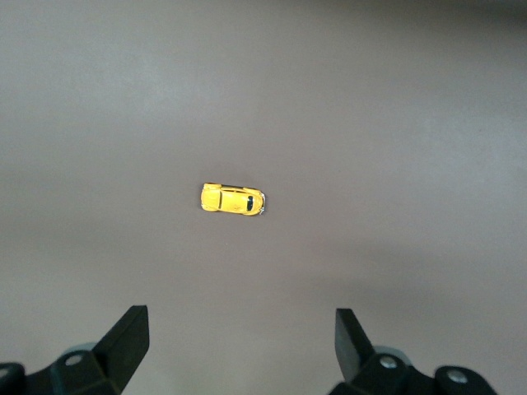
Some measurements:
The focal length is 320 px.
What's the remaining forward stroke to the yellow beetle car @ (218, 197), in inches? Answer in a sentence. Along the tool axis, the yellow beetle car @ (218, 197) sits beyond the tool tip by 14.6in.
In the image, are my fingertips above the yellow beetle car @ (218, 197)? No.
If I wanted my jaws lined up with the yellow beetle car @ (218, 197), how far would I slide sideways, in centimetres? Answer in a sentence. To be in line with the yellow beetle car @ (218, 197), the fingertips should slide 6.4cm left.
